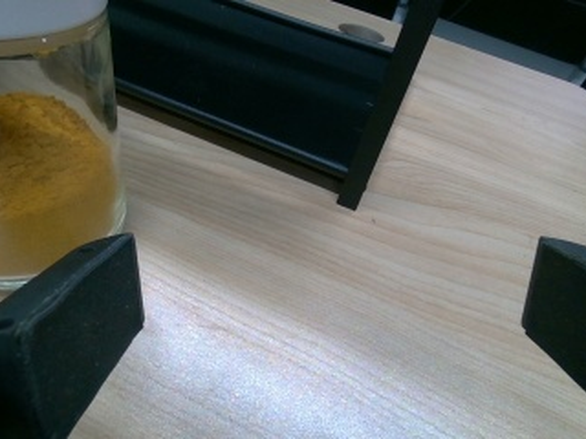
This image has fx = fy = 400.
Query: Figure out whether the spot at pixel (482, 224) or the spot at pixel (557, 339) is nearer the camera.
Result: Going with the spot at pixel (557, 339).
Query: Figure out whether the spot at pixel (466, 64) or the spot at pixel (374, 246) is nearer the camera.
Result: Going with the spot at pixel (374, 246).
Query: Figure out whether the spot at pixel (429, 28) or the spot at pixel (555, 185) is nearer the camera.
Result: Going with the spot at pixel (429, 28).
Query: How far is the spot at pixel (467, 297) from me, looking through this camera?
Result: 0.140 m, roughly.
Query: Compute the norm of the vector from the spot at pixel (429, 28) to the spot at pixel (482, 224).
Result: 0.095 m
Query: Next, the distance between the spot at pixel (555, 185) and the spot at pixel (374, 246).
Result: It's about 0.140 m.
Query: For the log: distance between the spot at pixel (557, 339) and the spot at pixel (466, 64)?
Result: roughly 0.360 m
